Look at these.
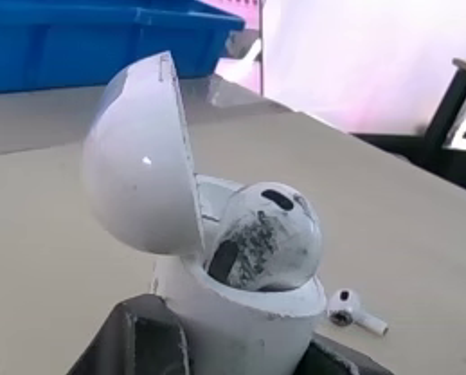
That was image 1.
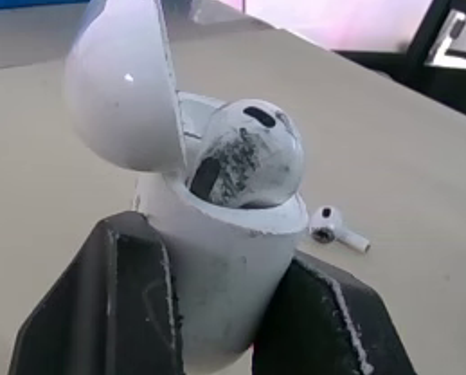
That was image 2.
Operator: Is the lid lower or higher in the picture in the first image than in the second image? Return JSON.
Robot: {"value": "lower"}
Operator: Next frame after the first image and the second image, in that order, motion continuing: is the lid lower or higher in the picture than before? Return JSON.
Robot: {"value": "higher"}
